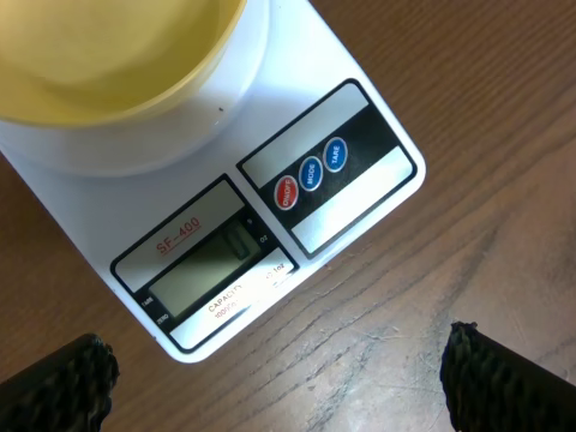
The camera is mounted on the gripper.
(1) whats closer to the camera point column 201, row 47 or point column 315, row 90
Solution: point column 201, row 47
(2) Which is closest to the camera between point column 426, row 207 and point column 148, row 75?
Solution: point column 148, row 75
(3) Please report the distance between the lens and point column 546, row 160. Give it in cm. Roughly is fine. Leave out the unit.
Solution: 20
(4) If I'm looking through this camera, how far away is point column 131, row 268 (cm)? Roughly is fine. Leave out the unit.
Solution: 17
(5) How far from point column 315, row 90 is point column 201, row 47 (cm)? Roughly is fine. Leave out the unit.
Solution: 5
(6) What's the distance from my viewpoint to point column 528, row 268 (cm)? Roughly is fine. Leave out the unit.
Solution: 20
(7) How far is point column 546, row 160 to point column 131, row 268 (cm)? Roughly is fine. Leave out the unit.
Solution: 21
